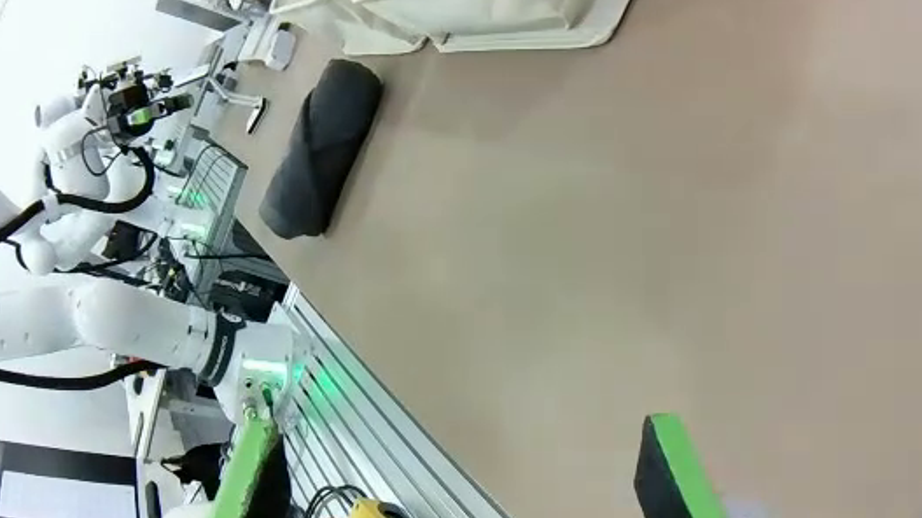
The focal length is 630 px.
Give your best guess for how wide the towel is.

About 8 centimetres

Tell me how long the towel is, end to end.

About 23 centimetres

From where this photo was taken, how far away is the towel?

About 71 centimetres

